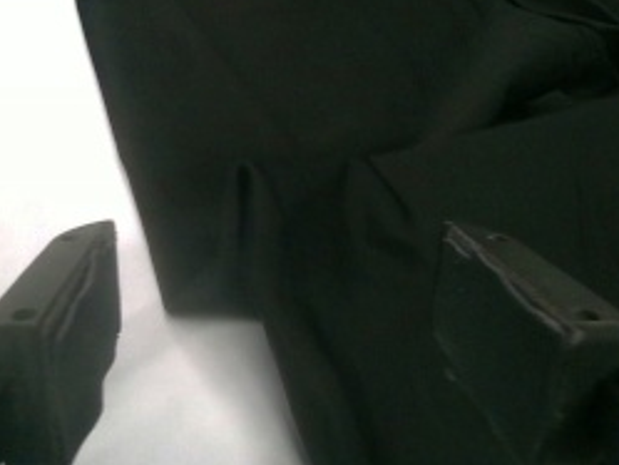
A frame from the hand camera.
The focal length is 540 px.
> which is nearer, the shorts at x=446, y=78 or the point at x=187, y=232
The point at x=187, y=232
> Less than 30 cm between the lens and the point at x=217, y=113?
Yes
> Estimate how far from the lens the point at x=366, y=140 is. [centimetres] No need to be exact.
19 cm
> Camera-to-point at x=249, y=264 range, in centimetres? No need to be exact.
15 cm
> Need depth of the point at x=185, y=55 from the camera. [centimetres] No need to be exact.
17 cm
> How far away from the viewer does the point at x=518, y=391 sit, in centimetres? No need to be exact.
8 cm
> From where this photo was taken, how far away is the point at x=500, y=68, in centimetres? No need to be exact.
24 cm
